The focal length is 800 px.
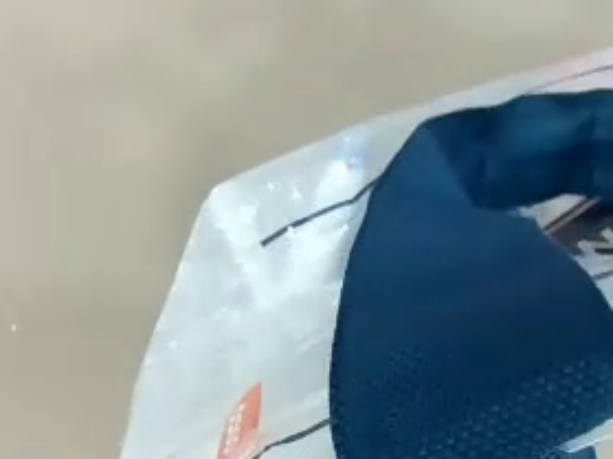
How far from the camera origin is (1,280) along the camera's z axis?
1.173 feet

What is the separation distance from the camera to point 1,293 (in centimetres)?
35.8

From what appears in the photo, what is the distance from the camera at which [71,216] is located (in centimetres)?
35.5

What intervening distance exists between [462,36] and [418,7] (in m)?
0.024

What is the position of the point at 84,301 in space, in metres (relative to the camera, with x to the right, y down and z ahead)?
(-0.104, 0.032, 0.359)

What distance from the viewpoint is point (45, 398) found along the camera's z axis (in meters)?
0.364

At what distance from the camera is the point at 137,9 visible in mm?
346

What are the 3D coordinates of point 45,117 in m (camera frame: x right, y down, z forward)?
(-0.121, -0.053, 0.349)

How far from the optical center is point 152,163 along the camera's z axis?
354mm

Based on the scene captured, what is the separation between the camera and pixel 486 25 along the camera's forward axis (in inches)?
13.83

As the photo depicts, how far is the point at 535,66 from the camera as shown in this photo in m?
0.353

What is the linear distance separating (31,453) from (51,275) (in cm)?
9.2

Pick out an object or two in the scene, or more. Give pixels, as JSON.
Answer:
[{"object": "navy strap", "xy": [469, 361]}, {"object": "small red tag", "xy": [233, 431]}]
